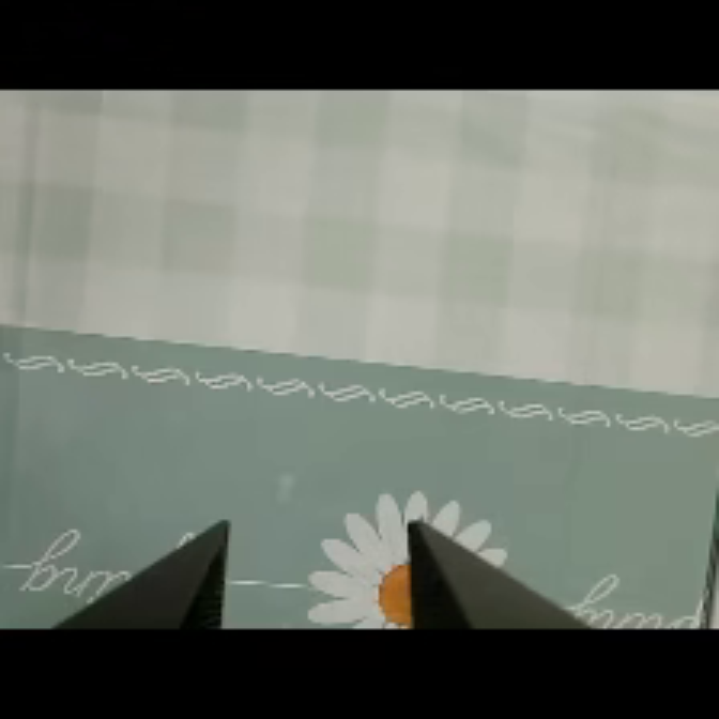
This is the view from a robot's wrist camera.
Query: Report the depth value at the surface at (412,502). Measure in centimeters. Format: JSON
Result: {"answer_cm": 43.1}
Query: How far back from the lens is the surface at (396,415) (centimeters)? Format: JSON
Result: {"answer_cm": 43.0}
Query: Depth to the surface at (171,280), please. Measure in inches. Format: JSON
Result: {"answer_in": 16.5}
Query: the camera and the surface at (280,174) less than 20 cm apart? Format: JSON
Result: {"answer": false}
